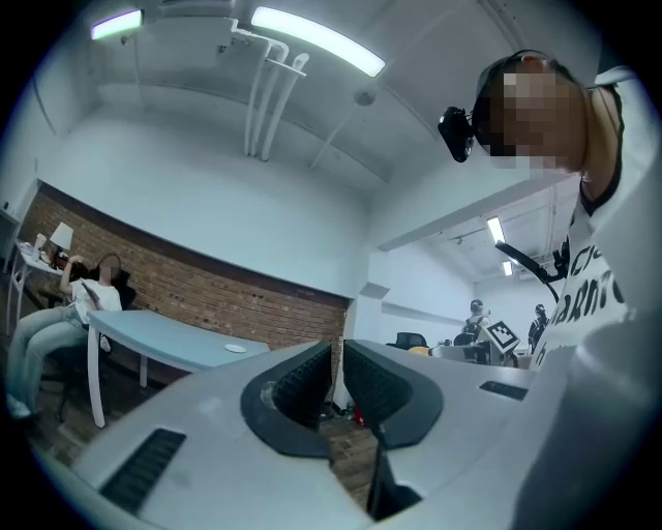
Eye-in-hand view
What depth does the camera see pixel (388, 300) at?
Depth: 2.09 metres.
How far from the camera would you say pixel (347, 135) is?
Estimated at 1.66 metres.
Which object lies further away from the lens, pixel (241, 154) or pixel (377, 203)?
Pixel (377, 203) is the farther one.
